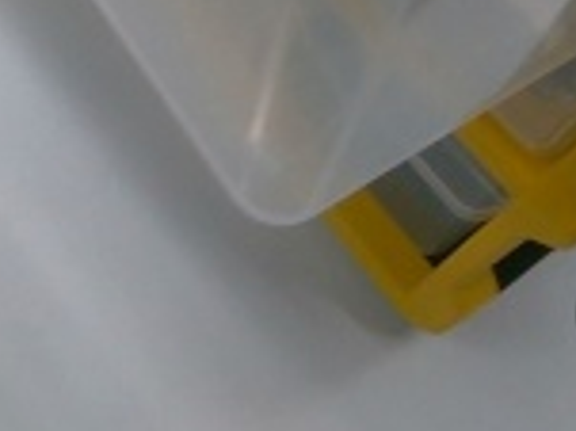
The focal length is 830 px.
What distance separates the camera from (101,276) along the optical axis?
316mm

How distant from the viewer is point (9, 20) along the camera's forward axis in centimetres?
34.7

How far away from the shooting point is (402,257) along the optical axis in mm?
311

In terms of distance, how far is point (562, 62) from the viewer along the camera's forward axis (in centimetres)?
19.5

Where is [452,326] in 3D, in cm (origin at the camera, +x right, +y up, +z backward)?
(5.3, -3.6, -30.0)

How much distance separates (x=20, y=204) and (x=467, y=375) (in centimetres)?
18.0

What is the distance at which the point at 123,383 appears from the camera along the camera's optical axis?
0.305 m

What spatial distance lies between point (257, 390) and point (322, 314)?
3.8 cm

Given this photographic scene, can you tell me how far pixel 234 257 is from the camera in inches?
12.89

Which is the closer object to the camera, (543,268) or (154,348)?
(154,348)

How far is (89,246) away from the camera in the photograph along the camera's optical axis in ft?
1.048

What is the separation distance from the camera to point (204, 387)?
0.309 meters

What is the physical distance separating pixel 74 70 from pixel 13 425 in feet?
0.480

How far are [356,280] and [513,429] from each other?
0.242 feet

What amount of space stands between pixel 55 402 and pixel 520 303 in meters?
0.179

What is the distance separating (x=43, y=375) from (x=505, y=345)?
0.562 feet

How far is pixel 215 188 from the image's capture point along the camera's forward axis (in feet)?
1.102

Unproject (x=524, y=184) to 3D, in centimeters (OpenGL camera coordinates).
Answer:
(5.6, 0.8, -21.5)

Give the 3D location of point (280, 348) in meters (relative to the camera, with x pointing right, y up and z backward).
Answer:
(-0.004, -0.049, -0.319)
